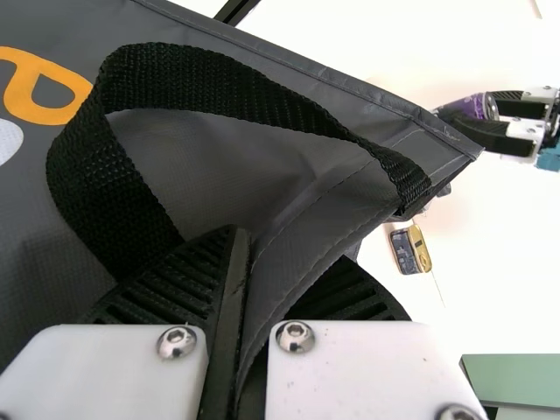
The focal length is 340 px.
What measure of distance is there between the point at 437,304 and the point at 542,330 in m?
0.207

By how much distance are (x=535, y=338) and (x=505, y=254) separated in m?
0.196

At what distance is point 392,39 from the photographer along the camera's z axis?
654 millimetres

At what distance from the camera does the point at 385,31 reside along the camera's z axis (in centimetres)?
60.7

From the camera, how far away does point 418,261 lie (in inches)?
28.54

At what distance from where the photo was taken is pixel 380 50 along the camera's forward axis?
685 mm

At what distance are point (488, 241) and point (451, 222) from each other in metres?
0.086

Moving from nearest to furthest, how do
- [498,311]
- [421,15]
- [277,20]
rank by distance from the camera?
[277,20]
[421,15]
[498,311]

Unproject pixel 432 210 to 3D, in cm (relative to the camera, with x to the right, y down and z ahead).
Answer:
(36.2, 1.4, 80.7)

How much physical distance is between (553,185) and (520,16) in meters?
0.321

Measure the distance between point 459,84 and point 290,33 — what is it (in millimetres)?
411

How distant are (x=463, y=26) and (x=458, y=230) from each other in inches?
16.98

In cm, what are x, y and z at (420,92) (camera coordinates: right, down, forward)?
(31.6, -25.3, 76.4)

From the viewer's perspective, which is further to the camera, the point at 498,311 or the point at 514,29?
the point at 498,311

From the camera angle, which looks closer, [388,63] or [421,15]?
[421,15]

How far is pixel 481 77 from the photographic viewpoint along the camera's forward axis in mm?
680

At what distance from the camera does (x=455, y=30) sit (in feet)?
2.255

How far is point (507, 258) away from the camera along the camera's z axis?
72.9 cm

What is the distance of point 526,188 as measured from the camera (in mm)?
674

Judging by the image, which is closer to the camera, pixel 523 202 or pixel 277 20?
pixel 277 20

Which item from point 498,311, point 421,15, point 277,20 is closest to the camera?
point 277,20

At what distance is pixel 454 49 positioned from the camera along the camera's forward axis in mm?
700

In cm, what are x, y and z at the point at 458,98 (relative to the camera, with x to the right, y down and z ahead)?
(37.6, -22.5, 71.6)
